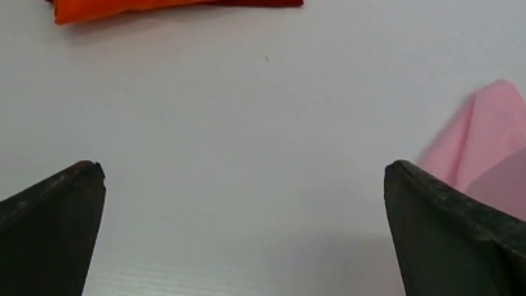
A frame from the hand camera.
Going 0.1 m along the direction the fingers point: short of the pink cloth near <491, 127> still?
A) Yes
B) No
A
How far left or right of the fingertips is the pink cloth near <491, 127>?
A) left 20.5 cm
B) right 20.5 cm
B
